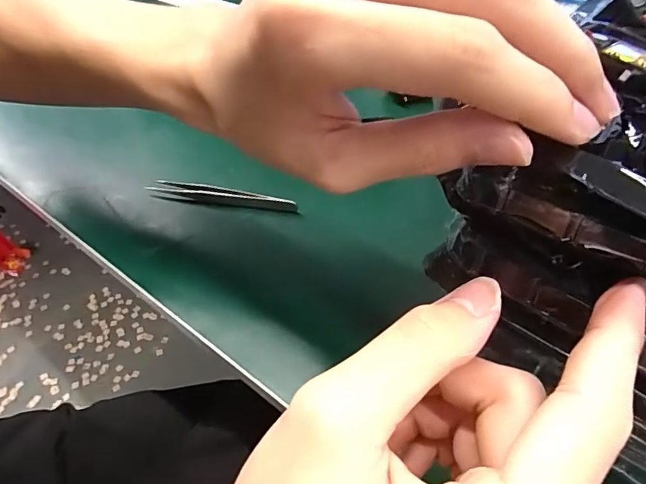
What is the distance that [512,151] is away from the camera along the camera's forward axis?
5.13 inches

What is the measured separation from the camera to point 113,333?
1189 millimetres

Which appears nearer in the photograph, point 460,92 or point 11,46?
point 460,92

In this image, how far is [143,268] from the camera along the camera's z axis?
29.9cm

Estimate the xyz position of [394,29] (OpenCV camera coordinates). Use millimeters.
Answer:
(18, -52, 110)

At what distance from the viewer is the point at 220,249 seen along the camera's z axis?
305 mm

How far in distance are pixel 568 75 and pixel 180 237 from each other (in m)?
0.259

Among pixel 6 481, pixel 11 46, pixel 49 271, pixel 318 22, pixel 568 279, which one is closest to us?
pixel 318 22

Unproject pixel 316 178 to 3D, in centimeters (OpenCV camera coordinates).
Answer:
(-0.2, -2.3, 16.1)

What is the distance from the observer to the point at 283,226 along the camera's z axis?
0.309m

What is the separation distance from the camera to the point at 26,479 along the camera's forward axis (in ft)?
1.190

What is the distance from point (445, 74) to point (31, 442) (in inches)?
17.14

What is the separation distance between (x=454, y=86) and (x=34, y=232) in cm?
169.2

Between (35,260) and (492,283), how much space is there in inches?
60.91

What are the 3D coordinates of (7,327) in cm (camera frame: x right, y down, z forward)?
(-81.9, 22.3, 122.4)

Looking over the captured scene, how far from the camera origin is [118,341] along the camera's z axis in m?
1.165

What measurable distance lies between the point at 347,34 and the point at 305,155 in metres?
0.051

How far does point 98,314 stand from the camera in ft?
4.053

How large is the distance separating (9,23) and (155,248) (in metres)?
0.143

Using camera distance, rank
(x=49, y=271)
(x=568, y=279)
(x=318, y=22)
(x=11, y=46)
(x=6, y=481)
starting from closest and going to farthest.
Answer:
(x=318, y=22) < (x=568, y=279) < (x=11, y=46) < (x=6, y=481) < (x=49, y=271)

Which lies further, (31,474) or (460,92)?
(31,474)

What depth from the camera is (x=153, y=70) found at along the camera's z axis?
7.95 inches

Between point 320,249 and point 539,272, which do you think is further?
point 320,249
